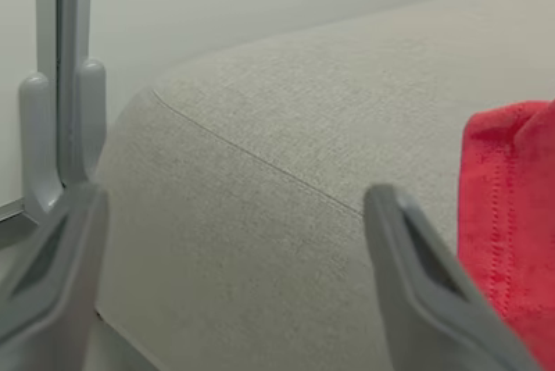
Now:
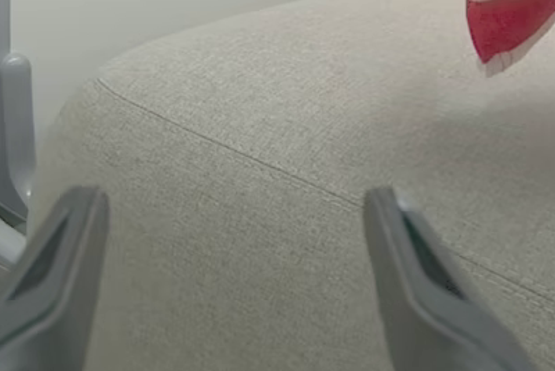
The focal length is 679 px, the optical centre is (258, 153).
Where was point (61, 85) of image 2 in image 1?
[125, 91]
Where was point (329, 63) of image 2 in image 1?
[348, 82]
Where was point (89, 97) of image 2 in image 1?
[142, 104]
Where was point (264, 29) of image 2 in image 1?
[299, 50]
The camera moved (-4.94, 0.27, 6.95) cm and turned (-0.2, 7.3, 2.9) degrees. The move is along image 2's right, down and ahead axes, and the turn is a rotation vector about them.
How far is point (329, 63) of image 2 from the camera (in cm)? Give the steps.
In image 1: (348, 82)
Lens distortion: small
With the camera's turn undone = (348, 82) rotated by (0.2, -7.3, -2.9) degrees = (257, 78)
Parallax in x = 257 - 329 = -72 px
Pixels from centre = 257 - 258 = -1 px
Depth = (focal length × move right - pixels from centre × move ahead) / parallax = (679 × (-4.94) - (-1) × 6.95) / (-72) = (-3354.26 - (-6.95)) / (-72) = -3347.31 / (-72) = 46.5 cm
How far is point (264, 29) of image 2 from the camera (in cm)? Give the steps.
In image 1: (299, 50)
Lens distortion: small
With the camera's turn undone = (299, 50) rotated by (0.2, -7.3, -2.9) degrees = (207, 48)
Parallax in x = 207 - 264 = -57 px
Pixels from centre = 207 - 258 = -51 px
Depth = (focal length × move right - pixels from centre × move ahead) / parallax = (679 × (-4.94) - (-51) × 6.95) / (-57) = (-3354.26 - (-354.45)) / (-57) = -2999.81 / (-57) = 52.6 cm
